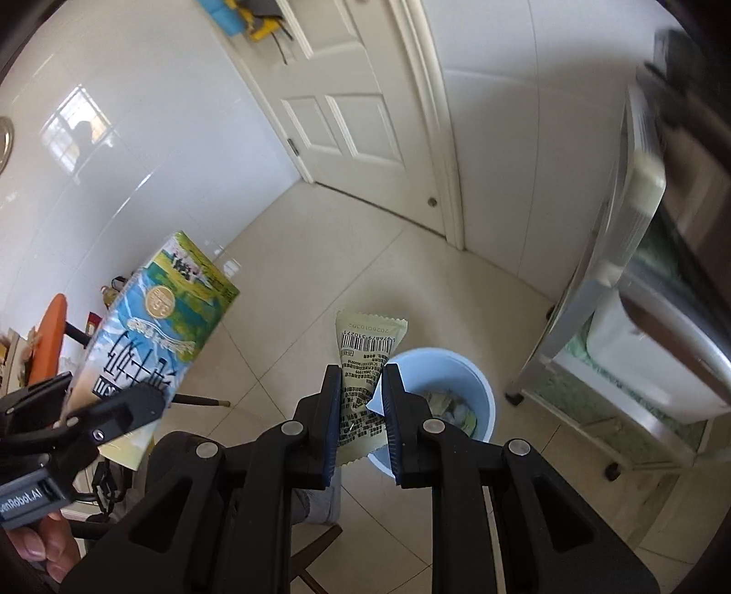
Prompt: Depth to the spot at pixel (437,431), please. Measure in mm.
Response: 76 mm

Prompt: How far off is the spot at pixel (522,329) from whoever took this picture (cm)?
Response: 69.9 cm

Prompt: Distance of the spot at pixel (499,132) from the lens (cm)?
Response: 43.6 cm

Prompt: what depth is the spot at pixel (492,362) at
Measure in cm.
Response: 69.2 cm

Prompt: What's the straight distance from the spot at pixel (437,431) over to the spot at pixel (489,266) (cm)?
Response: 86.0 cm

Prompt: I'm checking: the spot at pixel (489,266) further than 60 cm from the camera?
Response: yes

